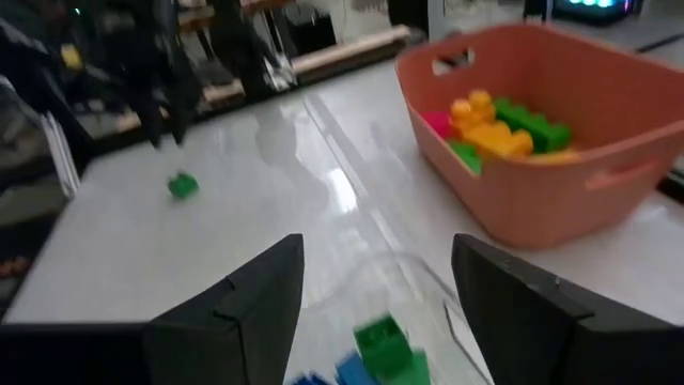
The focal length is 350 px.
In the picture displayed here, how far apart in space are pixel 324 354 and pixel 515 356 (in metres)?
0.25

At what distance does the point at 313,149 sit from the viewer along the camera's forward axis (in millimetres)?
549

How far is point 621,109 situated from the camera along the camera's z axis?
13.81 inches

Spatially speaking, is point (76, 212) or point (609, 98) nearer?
point (609, 98)

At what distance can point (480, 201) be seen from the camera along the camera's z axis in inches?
12.92

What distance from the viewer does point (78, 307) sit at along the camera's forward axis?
1.311ft

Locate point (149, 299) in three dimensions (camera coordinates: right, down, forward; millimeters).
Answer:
(-216, 119, 386)

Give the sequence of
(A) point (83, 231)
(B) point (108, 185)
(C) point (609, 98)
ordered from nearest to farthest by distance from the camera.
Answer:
(C) point (609, 98), (A) point (83, 231), (B) point (108, 185)

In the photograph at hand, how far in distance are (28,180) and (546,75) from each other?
0.94m

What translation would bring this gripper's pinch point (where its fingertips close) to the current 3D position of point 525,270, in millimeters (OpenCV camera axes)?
(31, -1, -31)

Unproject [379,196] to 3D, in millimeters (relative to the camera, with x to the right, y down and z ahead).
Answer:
(47, 3, 431)

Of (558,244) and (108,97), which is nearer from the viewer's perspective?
(558,244)

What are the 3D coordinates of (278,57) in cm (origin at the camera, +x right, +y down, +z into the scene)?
(-13.9, -30.1, 76.4)

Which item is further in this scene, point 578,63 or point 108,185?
point 108,185

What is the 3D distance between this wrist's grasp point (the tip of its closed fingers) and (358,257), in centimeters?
26.2

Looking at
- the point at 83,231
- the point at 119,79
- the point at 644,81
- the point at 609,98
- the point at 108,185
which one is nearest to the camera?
the point at 644,81

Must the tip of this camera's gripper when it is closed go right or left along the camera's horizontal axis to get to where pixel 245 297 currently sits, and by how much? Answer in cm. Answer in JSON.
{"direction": "left", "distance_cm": 2.9}

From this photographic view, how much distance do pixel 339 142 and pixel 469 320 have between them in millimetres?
468

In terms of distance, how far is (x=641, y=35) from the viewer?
2308 millimetres

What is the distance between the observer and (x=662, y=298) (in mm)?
271

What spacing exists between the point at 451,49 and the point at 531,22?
0.336ft

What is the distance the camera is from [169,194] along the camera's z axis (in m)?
0.54

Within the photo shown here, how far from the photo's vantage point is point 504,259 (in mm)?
84

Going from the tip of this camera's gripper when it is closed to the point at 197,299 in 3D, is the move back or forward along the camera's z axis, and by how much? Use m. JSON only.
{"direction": "back", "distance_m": 0.044}

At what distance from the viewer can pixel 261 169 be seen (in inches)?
21.22

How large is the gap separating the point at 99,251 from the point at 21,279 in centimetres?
10.4

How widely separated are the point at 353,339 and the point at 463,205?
7.55 inches
